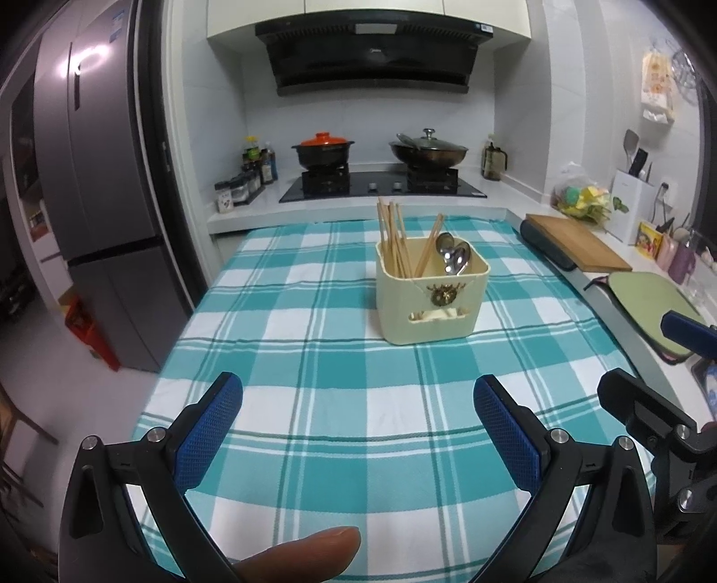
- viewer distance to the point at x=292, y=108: 1068 millimeters
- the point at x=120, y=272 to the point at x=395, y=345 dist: 1148 millimeters
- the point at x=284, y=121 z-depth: 1103 millimeters
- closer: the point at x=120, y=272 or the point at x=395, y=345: the point at x=395, y=345
